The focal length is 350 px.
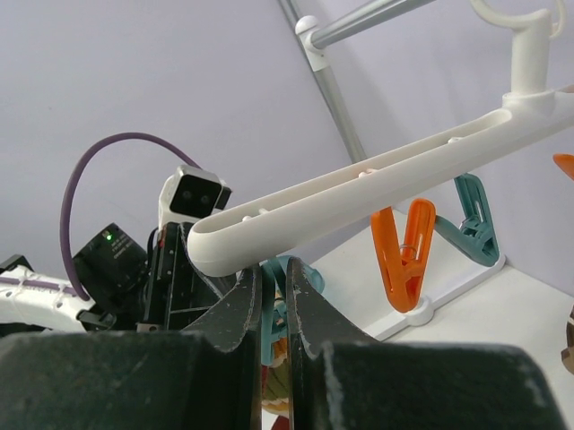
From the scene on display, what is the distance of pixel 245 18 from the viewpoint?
79.9 cm

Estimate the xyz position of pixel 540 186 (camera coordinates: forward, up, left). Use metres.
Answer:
(0.472, 0.042, -0.344)

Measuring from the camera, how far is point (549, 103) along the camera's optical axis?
17.0 cm

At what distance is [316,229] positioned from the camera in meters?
0.13

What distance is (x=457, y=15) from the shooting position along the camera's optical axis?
0.44 meters

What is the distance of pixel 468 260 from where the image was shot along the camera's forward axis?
694 millimetres

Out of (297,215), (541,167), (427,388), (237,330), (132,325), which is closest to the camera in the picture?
(427,388)

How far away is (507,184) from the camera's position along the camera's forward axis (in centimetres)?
52.6

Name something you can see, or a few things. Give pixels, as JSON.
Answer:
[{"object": "orange clip", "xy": [404, 246]}]

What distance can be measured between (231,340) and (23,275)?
482 millimetres

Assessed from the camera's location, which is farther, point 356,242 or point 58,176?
point 356,242

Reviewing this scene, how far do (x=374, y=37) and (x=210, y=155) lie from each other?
45.9cm

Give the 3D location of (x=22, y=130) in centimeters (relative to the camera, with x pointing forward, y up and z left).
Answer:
(75.2, 19.0, 57.2)

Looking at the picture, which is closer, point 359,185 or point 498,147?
point 359,185

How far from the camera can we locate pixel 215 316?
8.6 cm

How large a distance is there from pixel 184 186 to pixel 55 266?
2.394 ft

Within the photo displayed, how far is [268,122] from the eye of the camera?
2.898 ft

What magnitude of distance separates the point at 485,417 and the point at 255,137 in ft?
2.92
